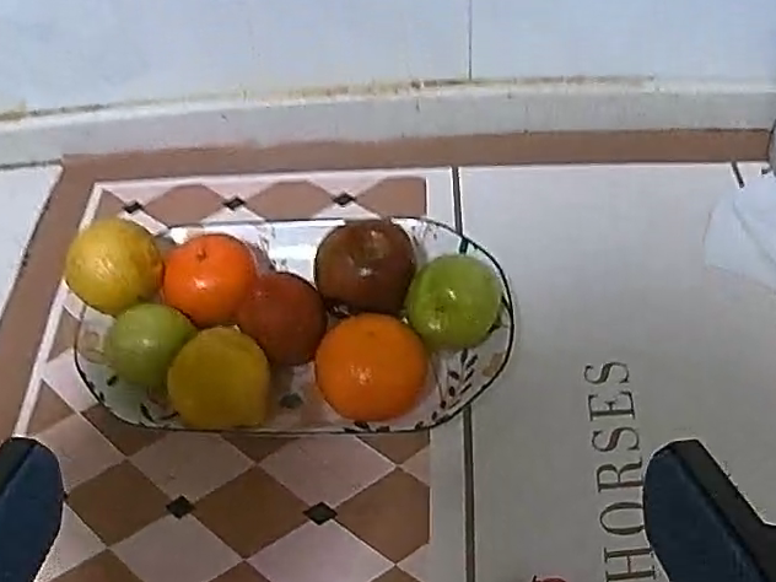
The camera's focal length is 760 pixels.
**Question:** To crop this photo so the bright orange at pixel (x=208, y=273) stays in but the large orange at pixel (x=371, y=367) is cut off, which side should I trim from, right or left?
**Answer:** right

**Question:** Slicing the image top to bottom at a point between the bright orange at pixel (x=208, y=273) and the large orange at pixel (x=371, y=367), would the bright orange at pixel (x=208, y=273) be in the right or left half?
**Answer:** left

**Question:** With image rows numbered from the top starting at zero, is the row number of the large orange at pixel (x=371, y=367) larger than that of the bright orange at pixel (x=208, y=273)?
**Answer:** yes

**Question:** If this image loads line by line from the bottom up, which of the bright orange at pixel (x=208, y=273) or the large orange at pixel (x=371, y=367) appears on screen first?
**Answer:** the large orange

